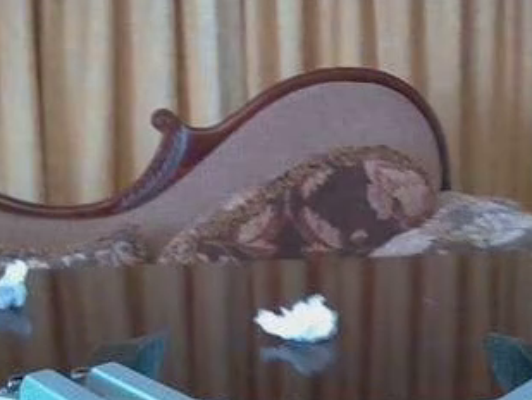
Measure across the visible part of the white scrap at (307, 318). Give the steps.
Actual span: about 6.1 cm
Edge pixels: (255, 318), (336, 318)
Span in pixels = 336 - 255 = 81 px
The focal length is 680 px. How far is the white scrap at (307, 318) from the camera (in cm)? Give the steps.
Distance = focal length * actual span / span in pixels = 680 * 6.1 / 81 = 51.2 cm
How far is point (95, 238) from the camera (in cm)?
177.4
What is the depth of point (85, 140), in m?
2.386
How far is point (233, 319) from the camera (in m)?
0.546
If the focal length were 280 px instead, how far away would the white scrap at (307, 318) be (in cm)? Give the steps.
Distance = focal length * actual span / span in pixels = 280 * 6.1 / 81 = 21.1 cm
